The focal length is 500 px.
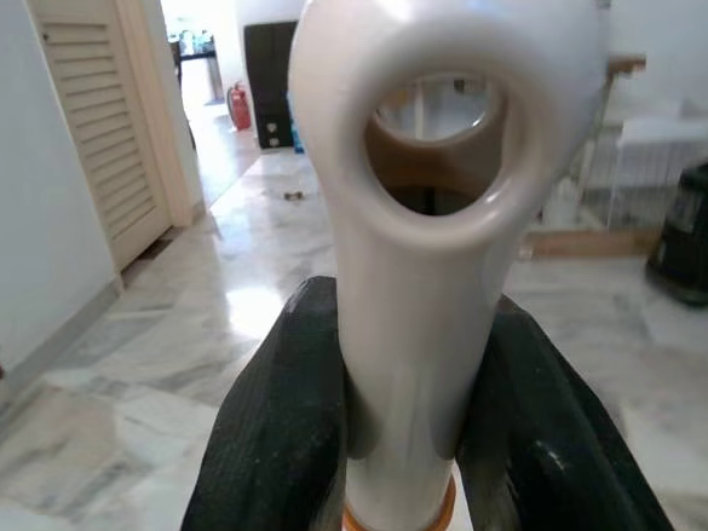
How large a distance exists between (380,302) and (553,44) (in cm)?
3.7

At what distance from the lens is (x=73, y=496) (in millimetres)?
997

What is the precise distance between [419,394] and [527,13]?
0.05 meters

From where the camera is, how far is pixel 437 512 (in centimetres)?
9.5

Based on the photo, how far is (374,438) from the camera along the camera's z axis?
0.246ft

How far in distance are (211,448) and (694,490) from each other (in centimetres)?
113.4

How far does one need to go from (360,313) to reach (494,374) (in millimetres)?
24

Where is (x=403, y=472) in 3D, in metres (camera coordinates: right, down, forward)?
(0.008, 0.034, 0.081)

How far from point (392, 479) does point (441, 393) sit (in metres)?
0.02

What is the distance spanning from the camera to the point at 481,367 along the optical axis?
0.246ft

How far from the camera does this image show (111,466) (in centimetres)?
105.6

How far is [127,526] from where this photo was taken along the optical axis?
93.4 cm

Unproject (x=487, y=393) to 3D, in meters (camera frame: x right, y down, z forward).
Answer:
(0.019, 0.019, 0.072)

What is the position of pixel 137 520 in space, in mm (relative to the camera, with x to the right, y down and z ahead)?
(-410, 484, 942)

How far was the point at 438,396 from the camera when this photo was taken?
68 mm

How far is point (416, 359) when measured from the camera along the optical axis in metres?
0.06

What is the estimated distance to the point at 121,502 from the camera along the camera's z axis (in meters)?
0.98

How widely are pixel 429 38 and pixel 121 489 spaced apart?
1.17m
